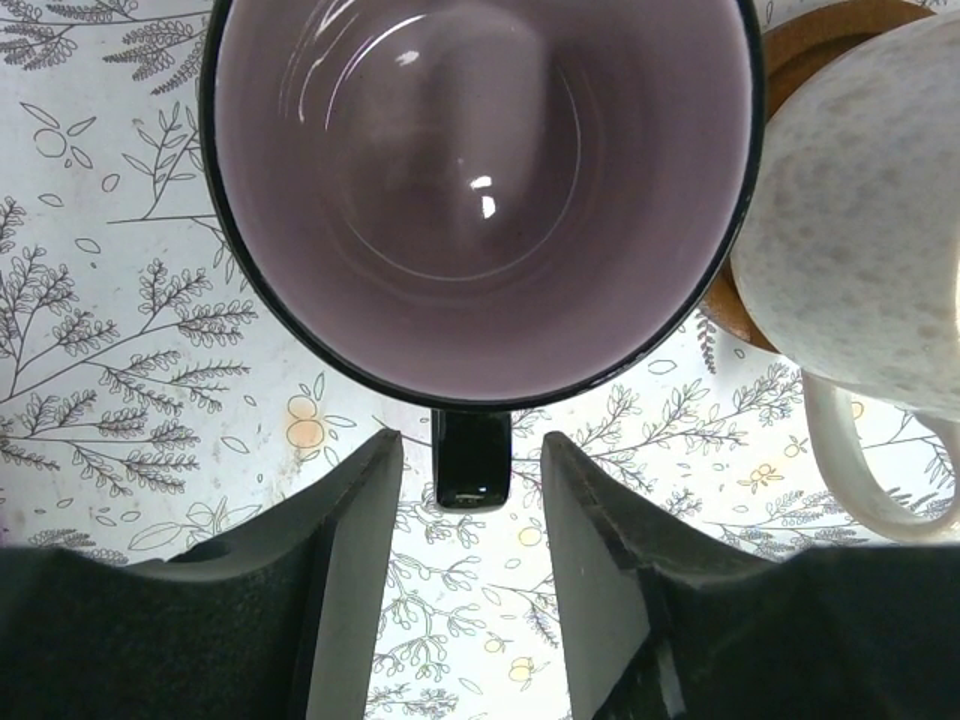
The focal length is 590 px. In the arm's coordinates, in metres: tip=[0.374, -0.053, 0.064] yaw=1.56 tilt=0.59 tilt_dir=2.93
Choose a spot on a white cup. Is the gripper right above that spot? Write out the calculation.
White cup: pixel (848, 246)
Where the gripper would land: (468, 440)
Error right in the picture ≈ 0.078 m
Error up in the picture ≈ 0.051 m
Picture right, in the arm's axes = (cos(yaw), sin(yaw)) = (cos(1.56), sin(1.56)) = (0.011, 1.000)
Picture up, in the arm's axes = (-sin(yaw), cos(yaw)) = (-1.000, 0.011)
Move = error right × picture right + error up × picture up = 0.078 × (0.011, 1.000) + 0.051 × (-1.000, 0.011) = (-0.050, 0.079) m
Target = tip + move = (0.374, -0.053) + (-0.050, 0.079) = (0.324, 0.026) m
Distance to move = √((-0.050)² + 0.079²) = 0.093 m
Lined up (within 0.02 m)? 0.093 ≥ 0.02, so no
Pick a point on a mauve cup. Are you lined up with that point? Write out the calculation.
Mauve cup: pixel (482, 198)
Where the gripper would land: (468, 440)
Error right in the picture ≈ 0.008 m
Error up in the picture ≈ 0.058 m
Picture right, in the arm's axes = (cos(yaw), sin(yaw)) = (cos(1.56), sin(1.56)) = (0.011, 1.000)
Picture up, in the arm's axes = (-sin(yaw), cos(yaw)) = (-1.000, 0.011)
Move = error right × picture right + error up × picture up = 0.008 × (0.011, 1.000) + 0.058 × (-1.000, 0.011) = (-0.058, 0.009) m
Target = tip + move = (0.374, -0.053) + (-0.058, 0.009) = (0.316, -0.044) m
Distance to move = √((-0.058)² + 0.009²) = 0.059 m
Lined up (within 0.02 m)? 0.059 ≥ 0.02, so no
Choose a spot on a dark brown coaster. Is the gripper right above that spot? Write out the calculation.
Dark brown coaster: pixel (812, 41)
Where the gripper would land: (468, 440)
Error right in the picture ≈ 0.108 m
Error up in the picture ≈ 0.104 m
Picture right, in the arm's axes = (cos(yaw), sin(yaw)) = (cos(1.56), sin(1.56)) = (0.011, 1.000)
Picture up, in the arm's axes = (-sin(yaw), cos(yaw)) = (-1.000, 0.011)
Move = error right × picture right + error up × picture up = 0.108 × (0.011, 1.000) + 0.104 × (-1.000, 0.011) = (-0.103, 0.109) m
Target = tip + move = (0.374, -0.053) + (-0.103, 0.109) = (0.271, 0.056) m
Distance to move = √((-0.103)² + 0.109²) = 0.150 m
Lined up (within 0.02 m)? 0.150 ≥ 0.02, so no
